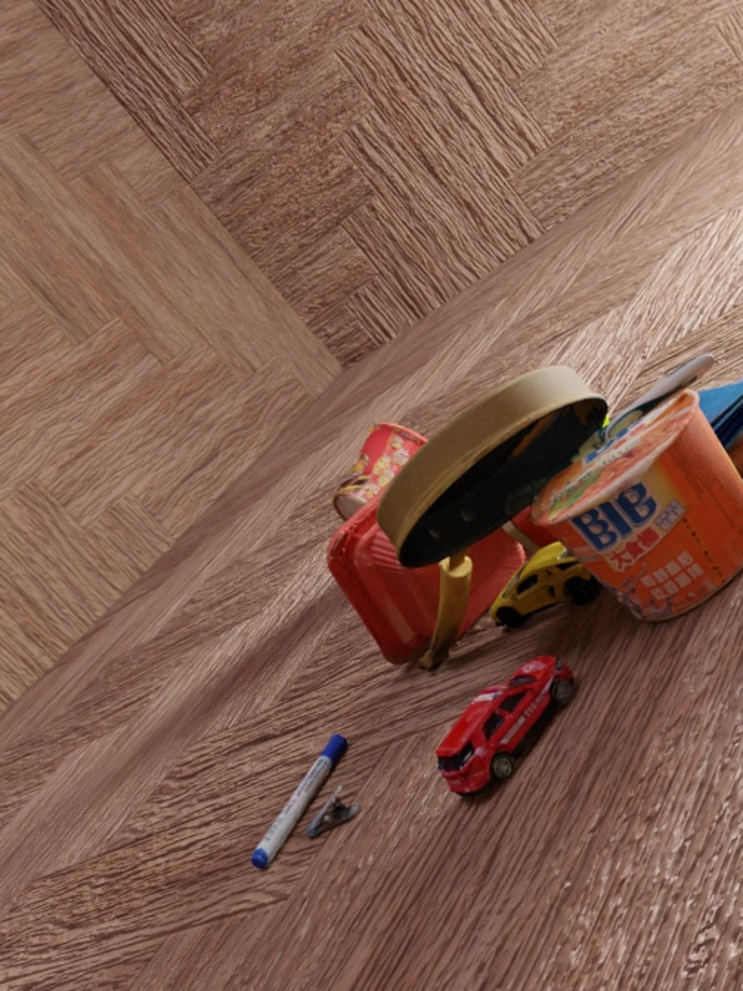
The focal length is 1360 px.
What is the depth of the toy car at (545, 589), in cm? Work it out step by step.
Edges: (497, 625), (570, 552)
Physical size parallel to the image plane: about 8.6 cm
Size in the image = sqrt((570 - 497)^2 + (625 - 552)^2) = 103 px
Distance = focal length * physical size / size in the image = 1360 * 8.6 / 103 = 113.6 cm
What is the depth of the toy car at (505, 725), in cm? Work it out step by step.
Edges: (556, 657), (450, 790)
Physical size parallel to the image plane: about 11.9 cm
Size in the image = sqrt((556 - 450)^2 + (790 - 657)^2) = 170 px
Distance = focal length * physical size / size in the image = 1360 * 11.9 / 170 = 95.2 cm
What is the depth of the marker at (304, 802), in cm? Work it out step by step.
Edges: (344, 736), (255, 867)
Physical size parallel to the image plane: about 13.3 cm
Size in the image = sqrt((344 - 255)^2 + (867 - 736)^2) = 158 px
Distance = focal length * physical size / size in the image = 1360 * 13.3 / 158 = 114.5 cm
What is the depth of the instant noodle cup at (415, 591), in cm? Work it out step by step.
Edges: (370, 636), (517, 541)
Physical size parallel to the image plane: about 16.0 cm
Size in the image = sqrt((517 - 370)^2 + (636 - 541)^2) = 175 px
Distance = focal length * physical size / size in the image = 1360 * 16.0 / 175 = 124.3 cm
